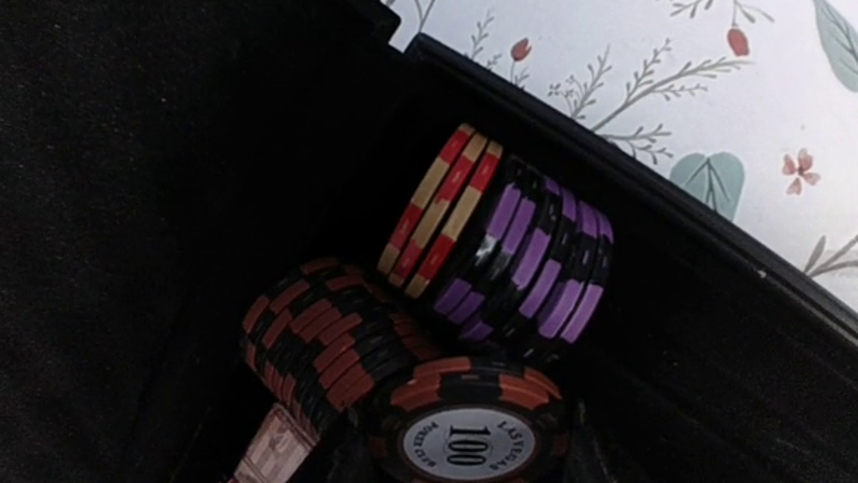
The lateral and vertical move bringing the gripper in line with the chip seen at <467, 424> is 0.0 cm left and 0.9 cm up.
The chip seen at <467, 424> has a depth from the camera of 8.5 cm.
